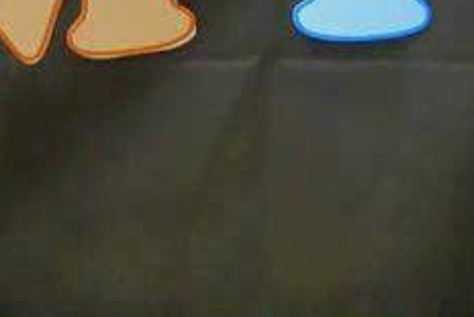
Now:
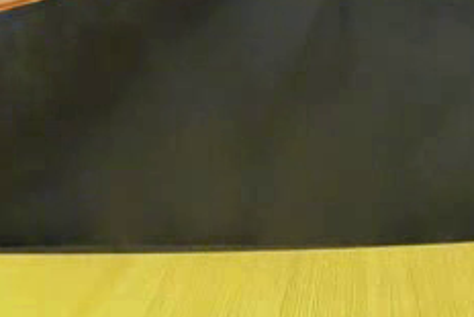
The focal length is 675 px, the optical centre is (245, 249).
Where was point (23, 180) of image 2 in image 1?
out of view
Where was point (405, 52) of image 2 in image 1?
[313, 143]
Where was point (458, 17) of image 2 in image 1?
[366, 110]
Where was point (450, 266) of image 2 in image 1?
out of view
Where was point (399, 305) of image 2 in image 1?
out of view
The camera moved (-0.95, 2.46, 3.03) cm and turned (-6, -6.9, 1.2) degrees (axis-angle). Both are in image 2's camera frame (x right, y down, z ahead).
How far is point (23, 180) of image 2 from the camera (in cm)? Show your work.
Match in image 1: out of view, so can't triangulate
Depth by eye ≈ 77.6 cm
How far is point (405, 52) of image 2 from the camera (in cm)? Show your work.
Match in image 1: (313, 143)
Lens distortion: too large to triangulate
Depth by eye ≈ 65.6 cm
